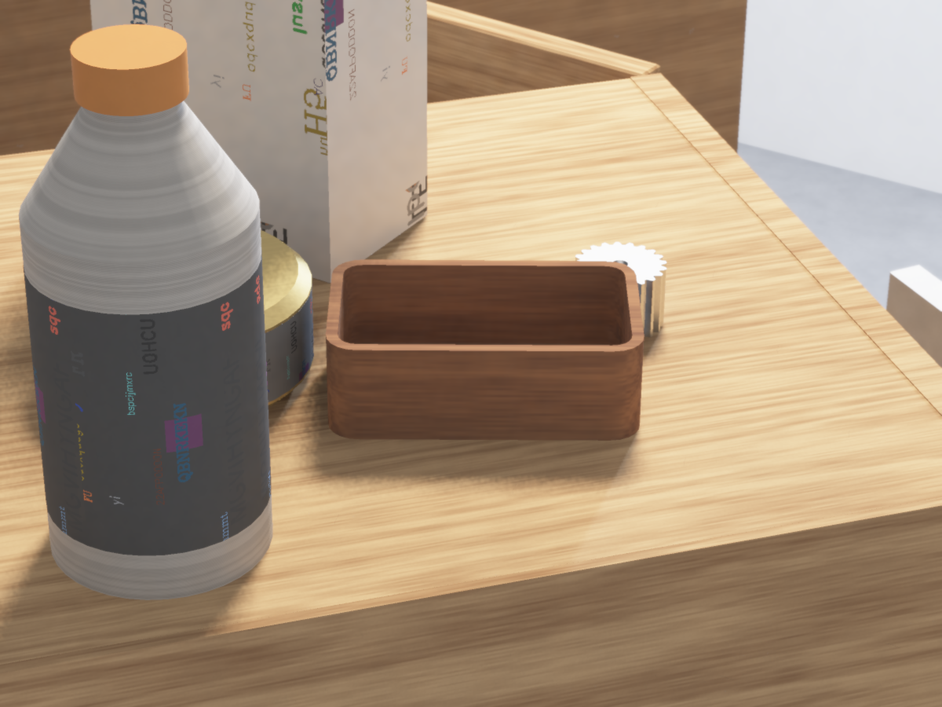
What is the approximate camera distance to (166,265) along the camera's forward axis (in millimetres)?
631

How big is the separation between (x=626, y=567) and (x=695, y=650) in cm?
4.2

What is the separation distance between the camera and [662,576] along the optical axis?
2.316ft

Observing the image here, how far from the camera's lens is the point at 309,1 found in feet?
2.604

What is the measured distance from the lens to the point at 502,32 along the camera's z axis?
104.0 cm

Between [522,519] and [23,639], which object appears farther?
[522,519]

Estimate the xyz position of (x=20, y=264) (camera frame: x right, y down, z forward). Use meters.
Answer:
(-0.158, -0.031, 0.855)

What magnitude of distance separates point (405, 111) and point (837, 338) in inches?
6.73

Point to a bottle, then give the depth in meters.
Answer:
(147, 332), 0.639 meters

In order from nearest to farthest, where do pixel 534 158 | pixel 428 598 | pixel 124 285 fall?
pixel 124 285 → pixel 428 598 → pixel 534 158

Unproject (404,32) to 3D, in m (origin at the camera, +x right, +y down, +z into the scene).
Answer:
(-0.023, -0.110, 0.840)

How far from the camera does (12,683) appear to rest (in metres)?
0.655

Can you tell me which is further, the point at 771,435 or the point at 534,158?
the point at 534,158

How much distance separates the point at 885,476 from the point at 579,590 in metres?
0.107

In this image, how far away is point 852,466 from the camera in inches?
29.30

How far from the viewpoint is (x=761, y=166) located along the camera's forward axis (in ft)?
12.679

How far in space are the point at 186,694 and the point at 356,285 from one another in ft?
0.557

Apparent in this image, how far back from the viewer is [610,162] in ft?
3.050
